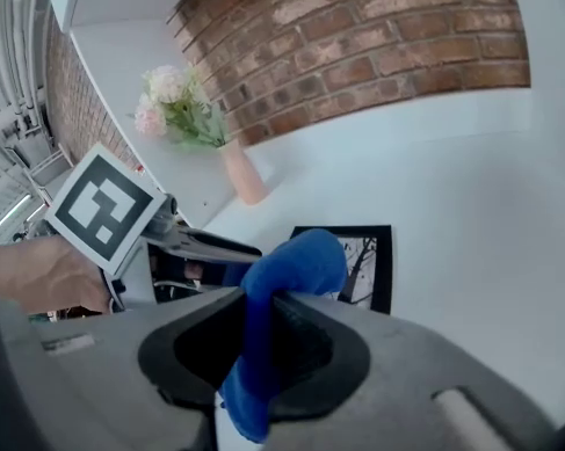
Relative to the camera, is the spot at (321, 201) nearer than the spot at (149, 292)? Answer: no
Depth estimate for the spot at (149, 230), please. Measure in inches. Digits only. Answer: 4.1
distance from camera to the spot at (101, 187) in inches? Digits only. Answer: 2.8
Need the farther of the spot at (187, 270) and the spot at (127, 269) from the camera. Answer: spot at (187, 270)
What's the camera's distance to the spot at (121, 102) in inches? Digits only. Answer: 7.1
